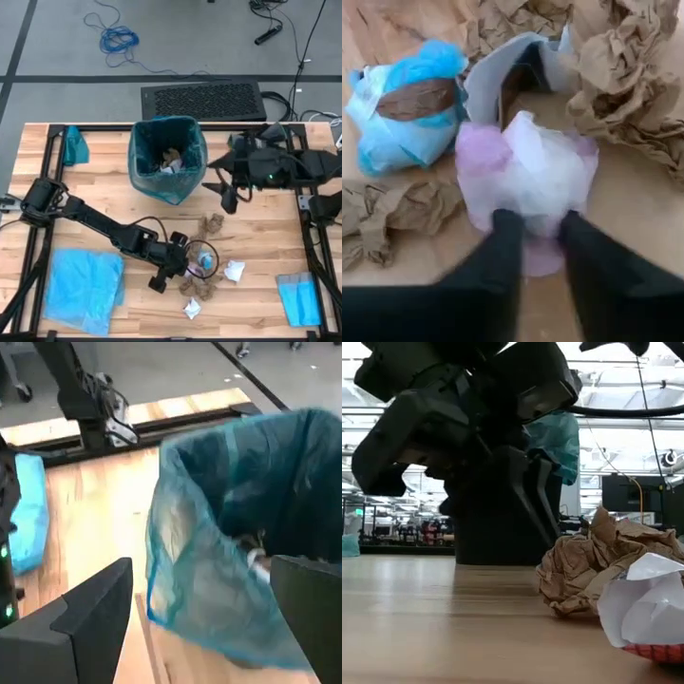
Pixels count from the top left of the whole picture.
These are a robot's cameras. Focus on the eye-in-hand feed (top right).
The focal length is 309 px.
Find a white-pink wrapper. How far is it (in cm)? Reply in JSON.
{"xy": [530, 171], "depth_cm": 10.3}
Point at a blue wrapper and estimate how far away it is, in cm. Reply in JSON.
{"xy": [402, 113], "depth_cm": 12.0}
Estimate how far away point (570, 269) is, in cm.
9.2
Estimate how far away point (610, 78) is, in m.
0.10
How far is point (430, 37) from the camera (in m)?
0.16
